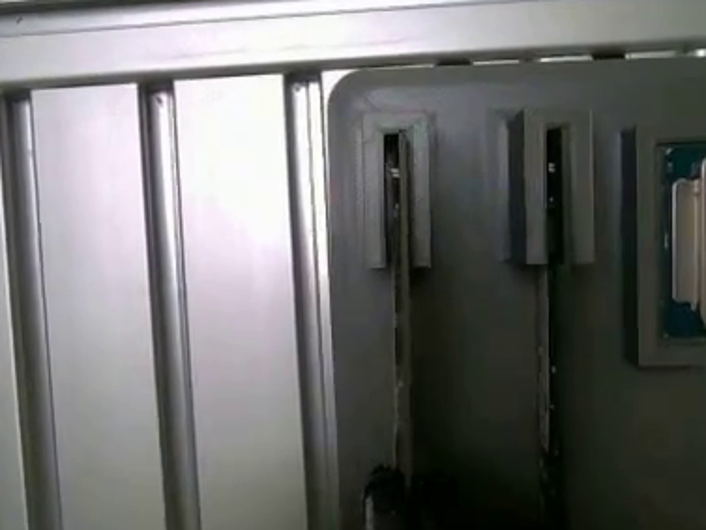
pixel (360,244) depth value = 7.2 in.
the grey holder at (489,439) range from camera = 7.3 in.
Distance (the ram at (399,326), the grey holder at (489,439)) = 1.6 in.
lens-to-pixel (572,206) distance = 6.6 in.
